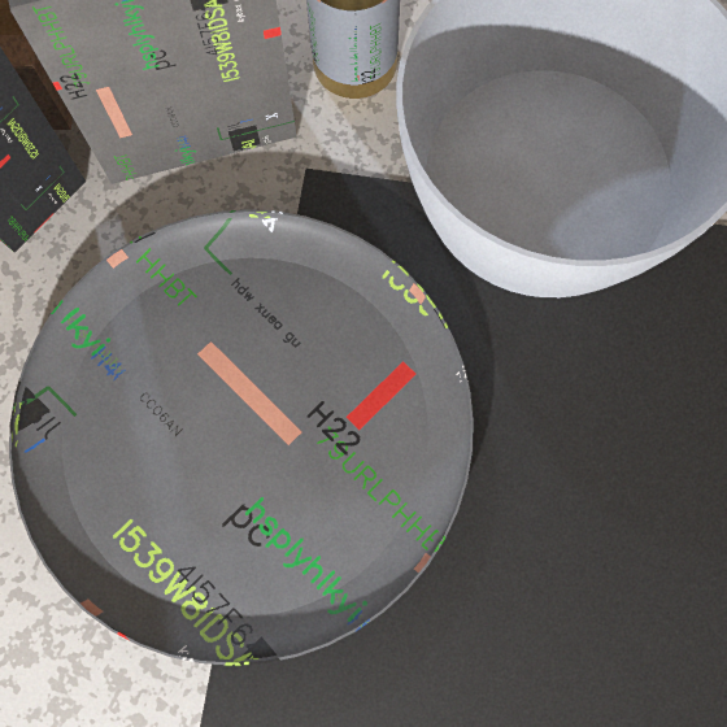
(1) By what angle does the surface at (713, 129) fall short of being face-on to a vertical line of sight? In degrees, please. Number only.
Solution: 79
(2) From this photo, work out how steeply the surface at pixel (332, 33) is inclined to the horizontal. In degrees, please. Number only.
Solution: 90
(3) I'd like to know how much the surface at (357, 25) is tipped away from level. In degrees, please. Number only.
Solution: 90
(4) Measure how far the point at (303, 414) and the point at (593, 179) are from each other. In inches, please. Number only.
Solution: 8.5
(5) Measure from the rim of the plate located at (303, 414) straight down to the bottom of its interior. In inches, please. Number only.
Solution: 0.6
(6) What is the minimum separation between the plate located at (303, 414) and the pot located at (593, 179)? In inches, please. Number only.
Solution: 1.0
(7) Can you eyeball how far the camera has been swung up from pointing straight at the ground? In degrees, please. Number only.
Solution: 16
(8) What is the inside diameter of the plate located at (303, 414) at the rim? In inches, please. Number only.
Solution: 9.4
